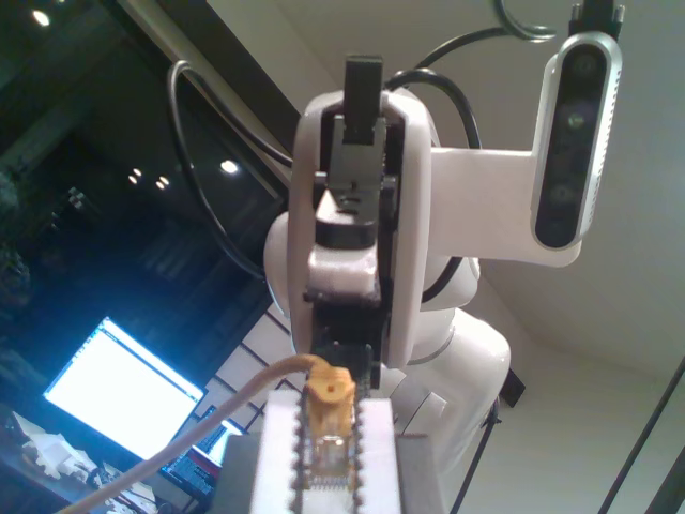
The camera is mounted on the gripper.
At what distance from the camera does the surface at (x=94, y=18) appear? Estimated at 2822 millimetres.
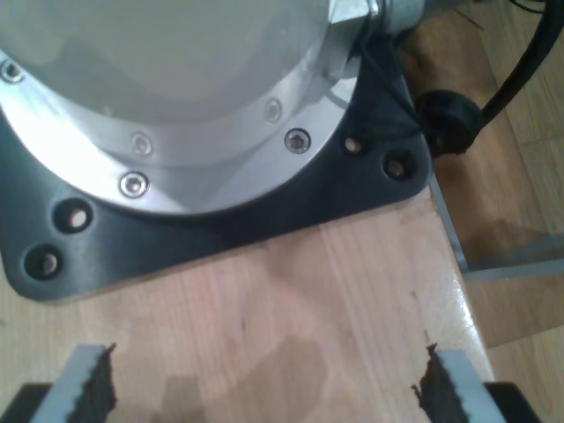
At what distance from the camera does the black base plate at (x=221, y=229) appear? Estimated at 183 millimetres.
